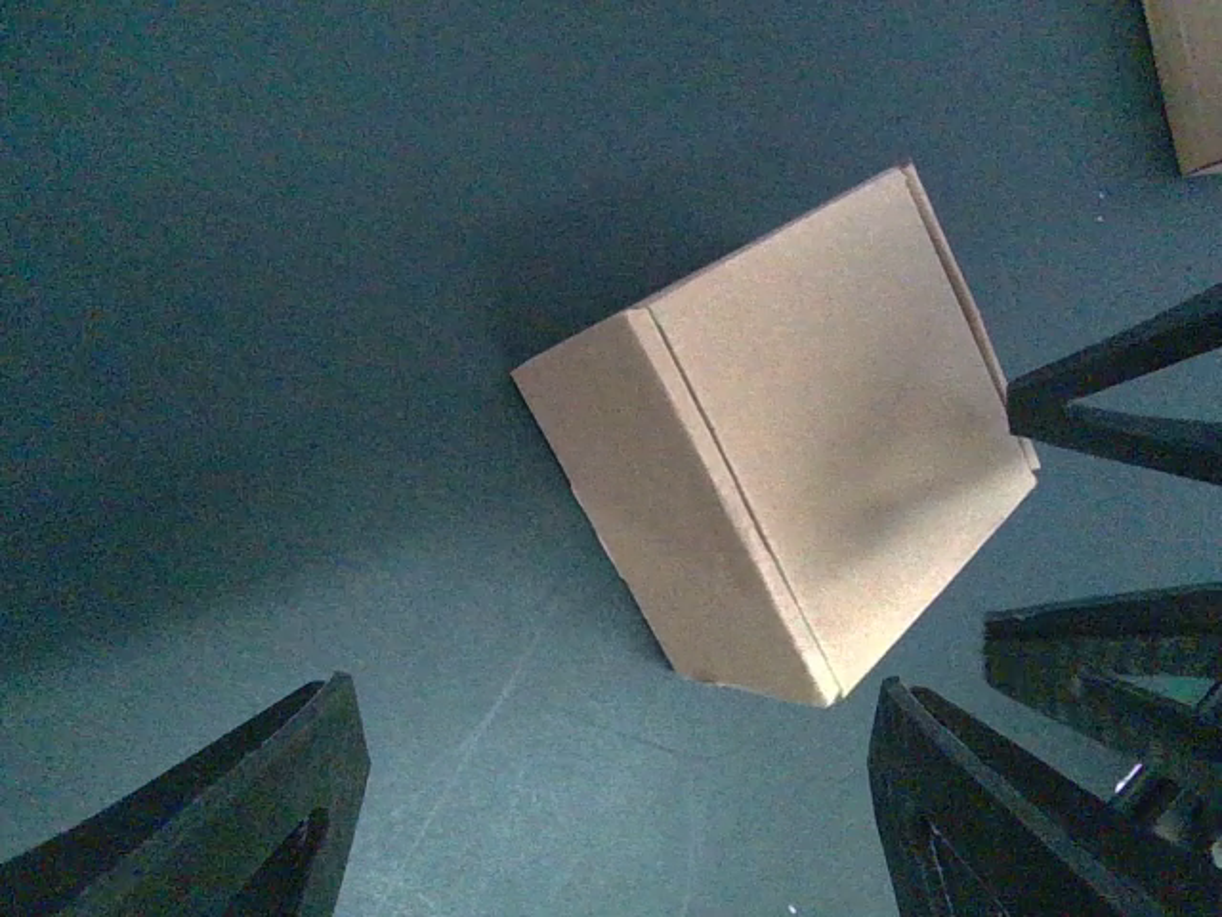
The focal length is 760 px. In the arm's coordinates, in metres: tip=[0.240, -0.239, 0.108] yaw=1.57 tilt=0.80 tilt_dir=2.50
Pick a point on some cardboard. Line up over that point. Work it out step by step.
Cardboard: pixel (787, 449)
Going straight down, the gripper lands at: (396, 658)
Gap right in the image: about 0.069 m
Gap up in the image: about 0.049 m
Image right, in the arm's axes = (cos(yaw), sin(yaw)) = (cos(1.57), sin(1.57)) = (0.001, 1.000)
Image up, in the arm's axes = (-sin(yaw), cos(yaw)) = (-1.000, 0.001)
Move = gap right * image right + gap up * image up = 0.069 * (0.001, 1.000) + 0.049 * (-1.000, 0.001) = (-0.049, 0.069) m
Target = tip + move = (0.240, -0.239) + (-0.049, 0.069) = (0.191, -0.170) m
Distance to move = sqrt((-0.049)^2 + 0.069^2) = 0.085 m
Lined up to begin with (within 0.02 m)? 0.085 >= 0.02, so no
